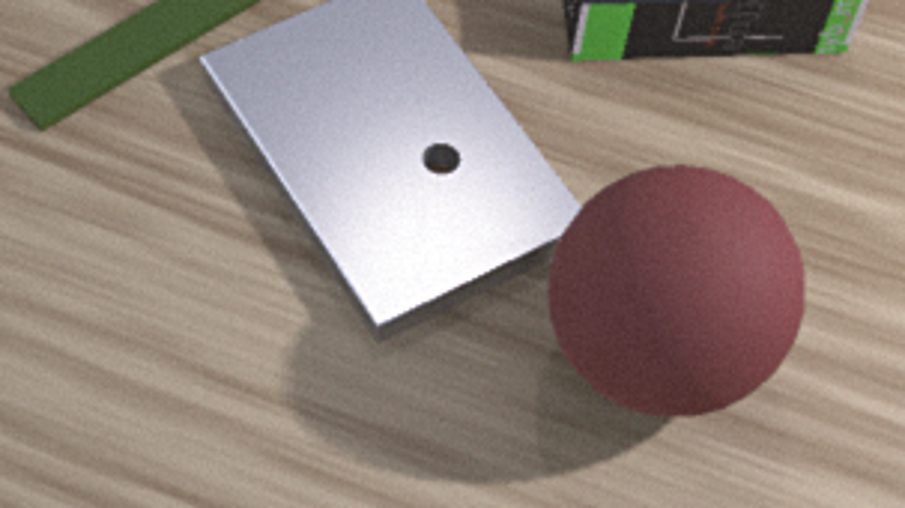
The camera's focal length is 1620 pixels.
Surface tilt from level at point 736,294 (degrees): 36 deg
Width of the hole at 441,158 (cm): 1.0 cm
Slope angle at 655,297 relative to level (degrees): 39 deg
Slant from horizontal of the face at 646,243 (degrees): 24 deg
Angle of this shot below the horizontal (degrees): 57 deg
